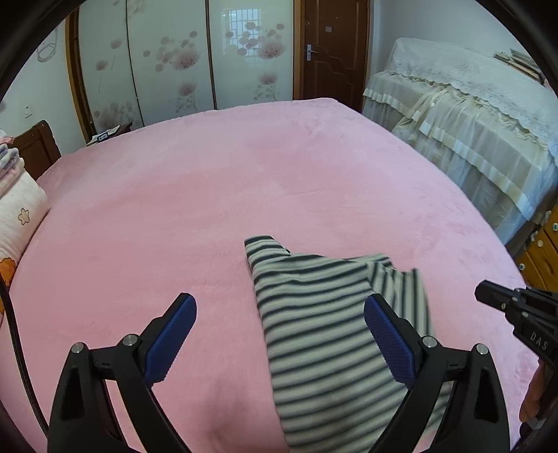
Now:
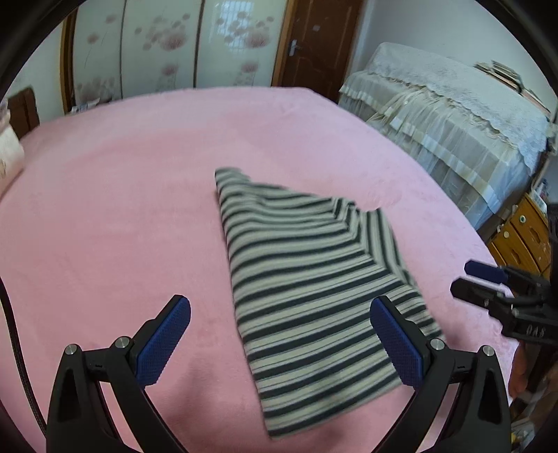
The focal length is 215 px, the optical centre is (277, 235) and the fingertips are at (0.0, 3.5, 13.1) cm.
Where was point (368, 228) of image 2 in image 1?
[403, 296]
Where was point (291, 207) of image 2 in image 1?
[326, 279]
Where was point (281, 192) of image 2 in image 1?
[315, 261]
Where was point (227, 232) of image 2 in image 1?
[263, 316]
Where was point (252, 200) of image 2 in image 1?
[286, 280]
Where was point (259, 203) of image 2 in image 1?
[293, 281]
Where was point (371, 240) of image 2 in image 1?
[405, 312]
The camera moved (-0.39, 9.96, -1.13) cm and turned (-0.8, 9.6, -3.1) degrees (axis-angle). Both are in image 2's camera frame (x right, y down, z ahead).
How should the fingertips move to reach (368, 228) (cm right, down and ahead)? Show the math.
Same point in image 1: (403, 296)
Lens distortion: too large to triangulate
Depth by eye: about 29.4 cm
Right of the camera: about 13.4 cm
Down from the camera: about -1.1 cm
Offset = (right, down, depth) - fingertips = (13.4, -1.1, 29.4) - (0.0, 3.5, 13.1) = (13.4, -4.6, 16.3) cm
Between the fingers? no
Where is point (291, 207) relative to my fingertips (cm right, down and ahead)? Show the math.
Same point in image 1: (326, 279)
Lens distortion: small
Corrected for the turn = (326, 279) rotated by (0.8, -9.6, 3.1) degrees = (287, 276)
Disparity in y = 276 - 207 = 69 px
Pixels from centre = 276 - 235 = 41 px
Depth = (focal length * move down - pixels from centre * move ahead) / disparity = (215 * 9.96 - 41 * (-1.13)) / 69 = (2141.4 - (-46.33)) / 69 = 2187.73 / 69 = 31.7 cm
Right of the camera = (x - centre x) * depth / focal length = (291 - 277) * 31.7 / 215 = 2.1 cm
Down from the camera = (y - centre y) * depth / focal length = (207 - 235) * 31.7 / 215 = -4.1 cm
Offset = (right, down, depth) - fingertips = (2.1, -4.1, 31.7) - (0.0, 3.5, 13.1) = (2.1, -7.6, 18.6) cm
Between the fingers? no
